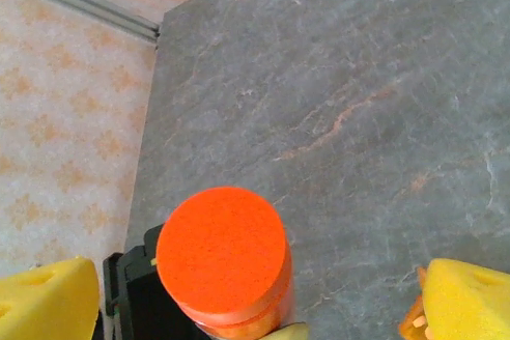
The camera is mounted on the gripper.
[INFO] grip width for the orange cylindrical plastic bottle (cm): 4.7
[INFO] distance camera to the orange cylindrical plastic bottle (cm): 15.1
